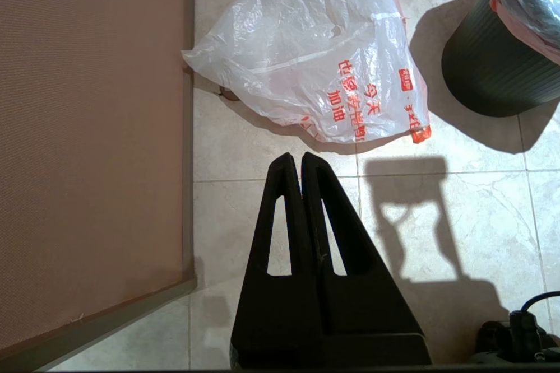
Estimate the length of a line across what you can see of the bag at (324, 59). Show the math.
Physical size ≈ 37.8 cm
Edge pixels: (185, 59), (412, 59)
Size in the image = 412 − 185 = 227 px
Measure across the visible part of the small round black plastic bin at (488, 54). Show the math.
Physical size ≈ 18.1 cm
Edge pixels: (460, 25), (539, 105)
Size in the image = √((539 − 460)² + (105 − 25)²) = 112 px
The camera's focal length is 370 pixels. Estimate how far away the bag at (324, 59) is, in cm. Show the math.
Depth = focal length × physical size / size in the image = 370 × 37.8 / 227 = 61.6 cm
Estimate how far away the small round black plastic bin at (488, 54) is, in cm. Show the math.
Depth = focal length × physical size / size in the image = 370 × 18.1 / 112 = 59.8 cm
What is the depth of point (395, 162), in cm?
67.1
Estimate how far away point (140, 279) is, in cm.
45.5
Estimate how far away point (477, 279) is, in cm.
63.0
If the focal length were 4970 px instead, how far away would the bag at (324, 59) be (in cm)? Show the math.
Depth = focal length × physical size / size in the image = 4970 × 37.8 / 227 = 827.6 cm
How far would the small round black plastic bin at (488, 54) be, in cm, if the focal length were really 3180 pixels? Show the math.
Depth = focal length × physical size / size in the image = 3180 × 18.1 / 112 = 513.9 cm
